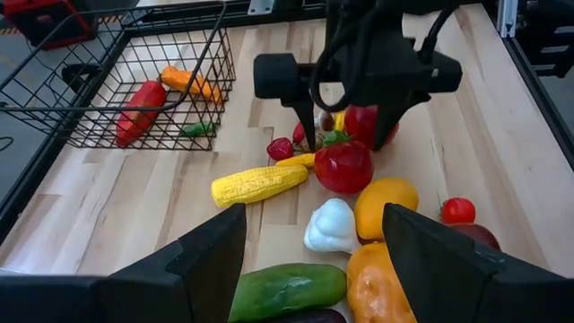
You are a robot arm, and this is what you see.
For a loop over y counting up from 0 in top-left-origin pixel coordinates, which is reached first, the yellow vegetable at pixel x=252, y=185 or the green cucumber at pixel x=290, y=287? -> The yellow vegetable.
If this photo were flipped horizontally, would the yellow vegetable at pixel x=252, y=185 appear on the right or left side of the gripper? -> Right.
